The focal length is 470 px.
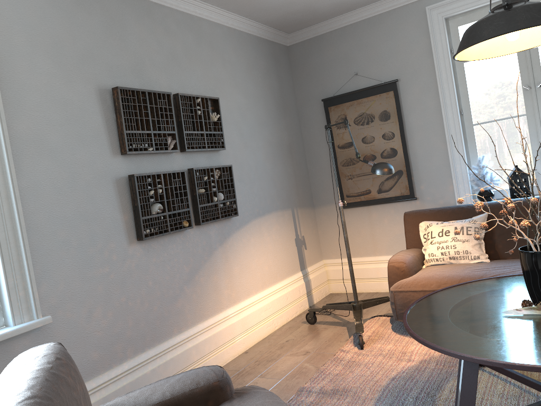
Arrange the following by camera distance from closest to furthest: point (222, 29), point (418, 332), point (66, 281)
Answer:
point (418, 332) → point (66, 281) → point (222, 29)

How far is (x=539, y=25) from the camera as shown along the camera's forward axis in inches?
70.7

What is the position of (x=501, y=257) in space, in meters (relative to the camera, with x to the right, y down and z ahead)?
(1.71, 0.42, 3.47)

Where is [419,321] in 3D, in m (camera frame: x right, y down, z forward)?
(0.70, 0.57, 2.19)

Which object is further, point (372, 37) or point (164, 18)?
point (372, 37)

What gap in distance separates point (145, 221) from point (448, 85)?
289 cm

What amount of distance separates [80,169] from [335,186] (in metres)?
2.80

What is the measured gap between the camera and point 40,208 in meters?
2.42

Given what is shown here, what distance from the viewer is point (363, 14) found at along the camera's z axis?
4.45 meters

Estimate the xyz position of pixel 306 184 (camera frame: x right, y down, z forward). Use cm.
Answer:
(37, -16, 491)

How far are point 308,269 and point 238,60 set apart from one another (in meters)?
2.11

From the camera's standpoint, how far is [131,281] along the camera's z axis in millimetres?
2852

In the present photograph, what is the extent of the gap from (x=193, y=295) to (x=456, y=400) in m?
1.89

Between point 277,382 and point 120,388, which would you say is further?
point 277,382

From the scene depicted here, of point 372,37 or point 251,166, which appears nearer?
point 251,166

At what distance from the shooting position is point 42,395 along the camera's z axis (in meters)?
1.28

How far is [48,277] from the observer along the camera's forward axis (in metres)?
2.41

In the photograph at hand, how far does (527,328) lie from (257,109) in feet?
9.79

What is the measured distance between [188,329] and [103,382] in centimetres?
73

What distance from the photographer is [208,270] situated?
345 cm

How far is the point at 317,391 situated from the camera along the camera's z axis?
2.64 meters

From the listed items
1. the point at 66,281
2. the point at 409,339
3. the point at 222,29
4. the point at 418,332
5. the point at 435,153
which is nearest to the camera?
the point at 418,332

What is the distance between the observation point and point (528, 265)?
2.07 meters
